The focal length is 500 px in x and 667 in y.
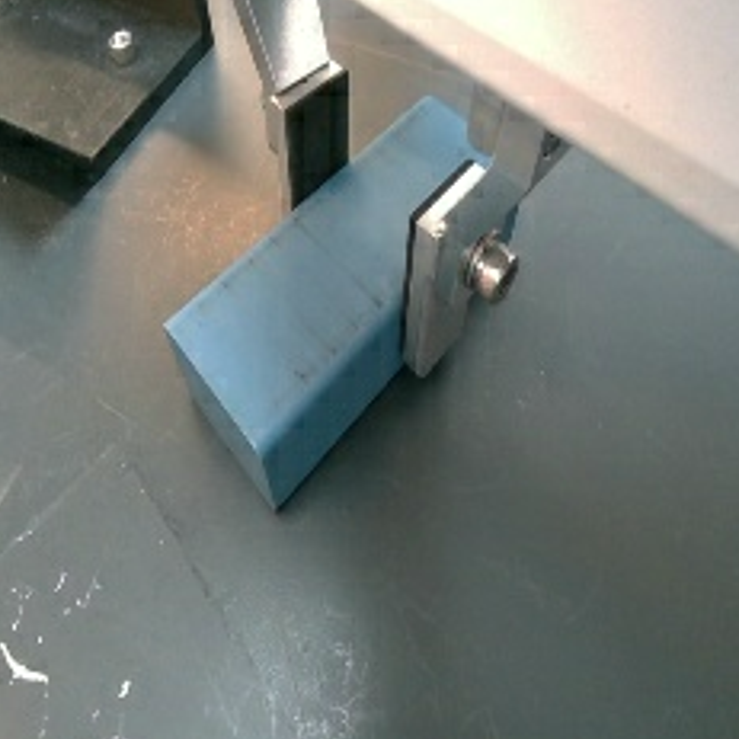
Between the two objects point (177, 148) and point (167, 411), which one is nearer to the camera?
point (167, 411)

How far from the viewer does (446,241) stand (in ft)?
0.349

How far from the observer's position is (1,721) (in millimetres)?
106

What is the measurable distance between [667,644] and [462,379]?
6.8 cm

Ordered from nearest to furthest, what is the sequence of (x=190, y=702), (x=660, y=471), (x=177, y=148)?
(x=190, y=702)
(x=660, y=471)
(x=177, y=148)

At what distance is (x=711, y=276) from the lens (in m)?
0.164

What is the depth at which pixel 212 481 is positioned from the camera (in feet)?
0.431

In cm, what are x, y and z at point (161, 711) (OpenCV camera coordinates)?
(-4.6, 5.7, 10.7)

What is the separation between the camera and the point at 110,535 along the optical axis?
124mm

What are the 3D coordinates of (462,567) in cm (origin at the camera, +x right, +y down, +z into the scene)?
(2.3, 3.6, 12.2)

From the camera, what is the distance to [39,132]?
0.600 feet

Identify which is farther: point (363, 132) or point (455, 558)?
point (363, 132)

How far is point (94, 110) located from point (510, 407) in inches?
6.91

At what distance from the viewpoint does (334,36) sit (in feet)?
0.734

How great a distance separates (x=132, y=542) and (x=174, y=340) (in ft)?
0.134

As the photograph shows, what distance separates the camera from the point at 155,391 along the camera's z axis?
0.143 meters

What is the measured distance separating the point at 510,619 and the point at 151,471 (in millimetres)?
96

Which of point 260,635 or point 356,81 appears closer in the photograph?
point 260,635

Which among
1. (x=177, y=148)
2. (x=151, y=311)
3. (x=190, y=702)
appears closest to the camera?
(x=190, y=702)

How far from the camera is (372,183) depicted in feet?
0.465

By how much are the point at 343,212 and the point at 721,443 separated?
112 millimetres

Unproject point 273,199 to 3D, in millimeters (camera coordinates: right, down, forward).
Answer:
(-34, -46, 178)
